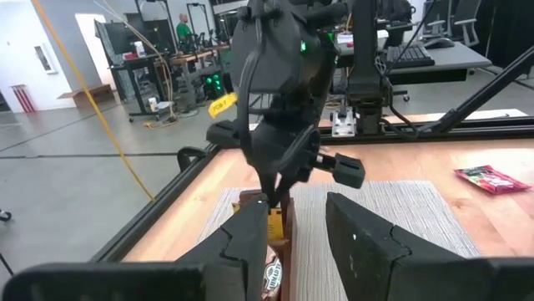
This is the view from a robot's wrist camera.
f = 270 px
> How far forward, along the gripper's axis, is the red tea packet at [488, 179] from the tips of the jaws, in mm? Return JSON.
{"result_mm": 280}
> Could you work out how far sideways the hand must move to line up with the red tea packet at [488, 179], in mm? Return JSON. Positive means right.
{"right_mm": 328}
